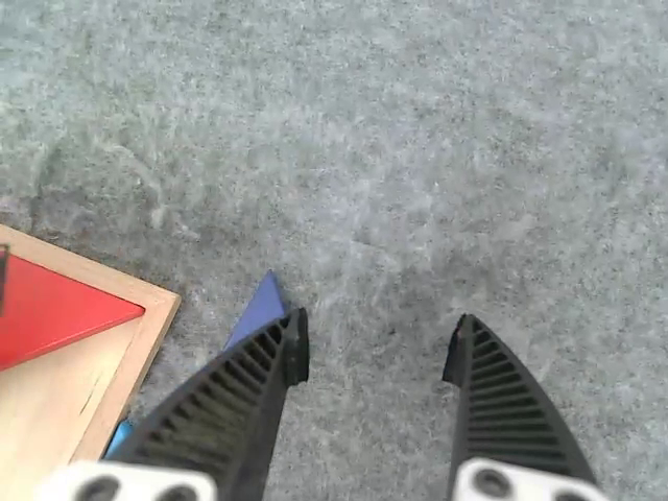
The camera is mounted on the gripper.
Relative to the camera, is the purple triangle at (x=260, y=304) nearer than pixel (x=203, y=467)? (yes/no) no
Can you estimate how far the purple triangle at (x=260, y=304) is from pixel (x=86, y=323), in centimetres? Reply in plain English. Measured point to point, pixel (x=86, y=323) and the purple triangle at (x=260, y=304) are 7.1 centimetres apart.
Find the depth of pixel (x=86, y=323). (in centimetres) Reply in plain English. Looking through the camera, pixel (x=86, y=323) is about 19.4 centimetres away.
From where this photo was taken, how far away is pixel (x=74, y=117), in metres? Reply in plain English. Pixel (x=74, y=117) sits 0.226 metres from the camera.
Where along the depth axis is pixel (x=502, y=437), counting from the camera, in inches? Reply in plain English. The distance from the camera to pixel (x=502, y=437) is 3.4 inches.
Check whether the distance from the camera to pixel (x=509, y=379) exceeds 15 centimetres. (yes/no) no
